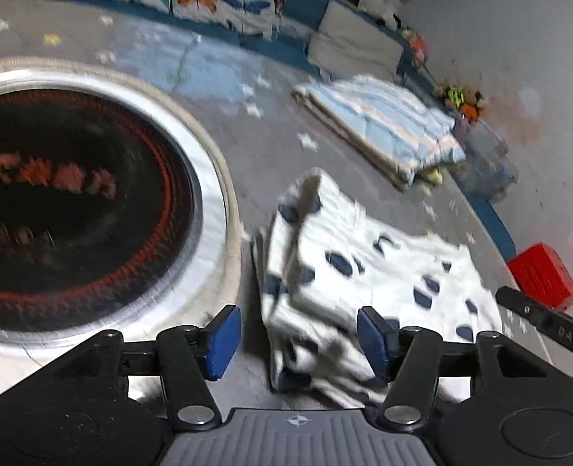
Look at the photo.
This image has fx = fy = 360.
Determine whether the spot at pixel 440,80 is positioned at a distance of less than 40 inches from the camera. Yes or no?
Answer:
no
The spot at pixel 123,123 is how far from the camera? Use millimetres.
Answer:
267 millimetres
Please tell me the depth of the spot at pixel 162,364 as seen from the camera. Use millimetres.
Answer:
82 millimetres
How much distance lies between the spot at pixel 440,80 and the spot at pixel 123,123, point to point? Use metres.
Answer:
2.347 metres
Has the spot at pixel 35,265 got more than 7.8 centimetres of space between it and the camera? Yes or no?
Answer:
yes
